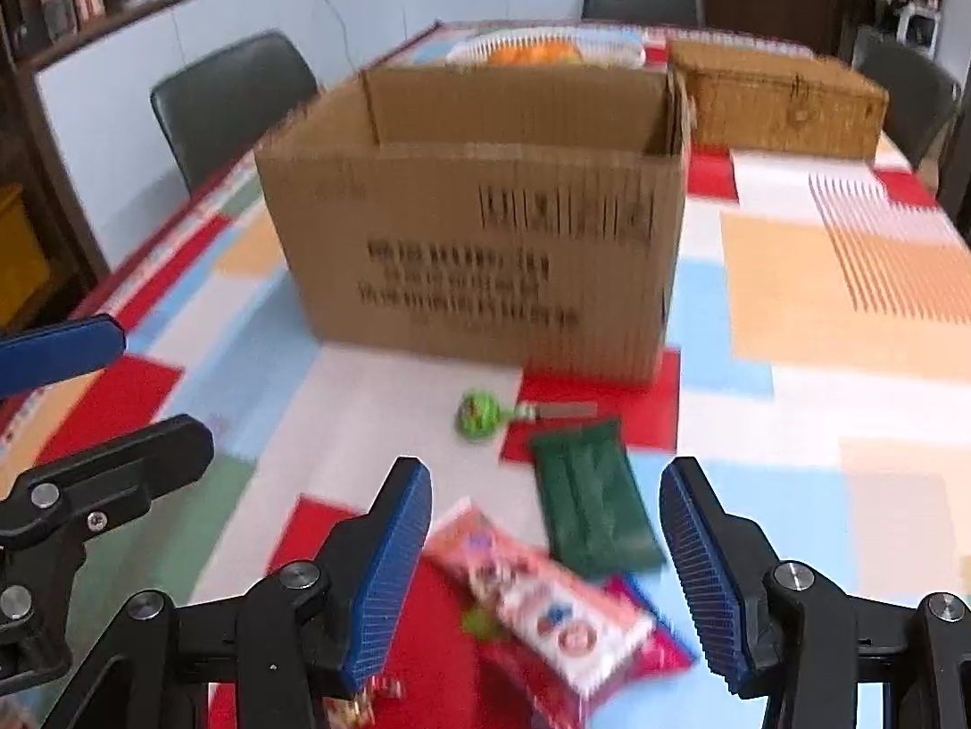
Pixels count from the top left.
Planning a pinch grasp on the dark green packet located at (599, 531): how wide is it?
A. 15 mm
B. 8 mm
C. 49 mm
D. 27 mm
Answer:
C
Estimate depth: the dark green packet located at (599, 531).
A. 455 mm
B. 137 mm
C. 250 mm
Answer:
C
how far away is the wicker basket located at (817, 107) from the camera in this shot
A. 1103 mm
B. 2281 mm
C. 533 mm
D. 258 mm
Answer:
C
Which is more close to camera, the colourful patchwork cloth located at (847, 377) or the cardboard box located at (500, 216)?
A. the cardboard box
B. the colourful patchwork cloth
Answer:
A
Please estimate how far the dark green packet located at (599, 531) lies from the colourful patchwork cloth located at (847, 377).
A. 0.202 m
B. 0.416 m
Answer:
A
